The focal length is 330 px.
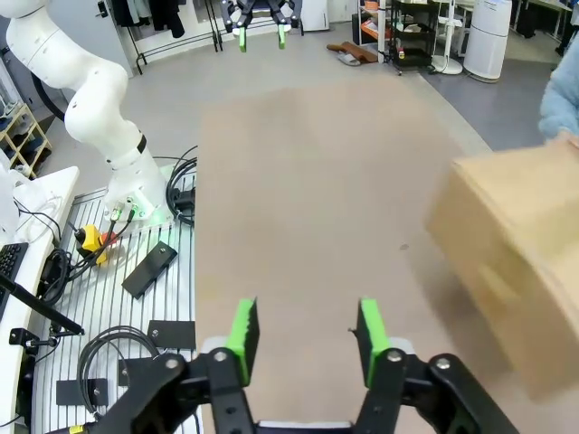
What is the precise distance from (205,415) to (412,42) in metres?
3.222

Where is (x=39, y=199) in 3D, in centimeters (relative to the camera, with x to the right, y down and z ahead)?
(-85.0, -8.5, 86.2)

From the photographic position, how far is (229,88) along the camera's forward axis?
8.956 feet

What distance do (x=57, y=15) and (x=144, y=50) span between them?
1289mm

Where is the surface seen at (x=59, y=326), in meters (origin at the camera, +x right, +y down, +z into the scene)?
(-0.533, 0.237, 0.586)

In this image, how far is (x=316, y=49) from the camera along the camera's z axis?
122.36 inches

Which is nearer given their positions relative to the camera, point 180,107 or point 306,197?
point 306,197

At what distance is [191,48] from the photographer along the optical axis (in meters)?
3.574

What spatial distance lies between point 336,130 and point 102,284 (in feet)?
2.265

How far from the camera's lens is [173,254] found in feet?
2.424

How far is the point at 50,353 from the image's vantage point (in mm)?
600

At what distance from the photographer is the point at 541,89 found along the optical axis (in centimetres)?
239.1

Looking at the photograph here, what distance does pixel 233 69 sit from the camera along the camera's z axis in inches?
117.70

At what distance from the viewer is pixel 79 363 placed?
554mm

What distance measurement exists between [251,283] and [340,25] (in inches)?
162.58

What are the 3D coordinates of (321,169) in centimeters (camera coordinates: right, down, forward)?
(6.6, -11.2, 65.2)

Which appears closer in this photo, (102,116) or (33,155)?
(102,116)

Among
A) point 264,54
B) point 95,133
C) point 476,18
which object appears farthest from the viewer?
point 264,54

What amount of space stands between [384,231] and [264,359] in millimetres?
289

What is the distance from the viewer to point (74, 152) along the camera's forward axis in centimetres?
256.8

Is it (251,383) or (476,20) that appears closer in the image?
(251,383)

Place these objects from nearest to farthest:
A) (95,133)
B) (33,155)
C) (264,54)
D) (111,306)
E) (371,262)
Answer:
(371,262)
(95,133)
(111,306)
(33,155)
(264,54)

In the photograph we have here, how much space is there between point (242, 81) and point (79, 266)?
2511 mm
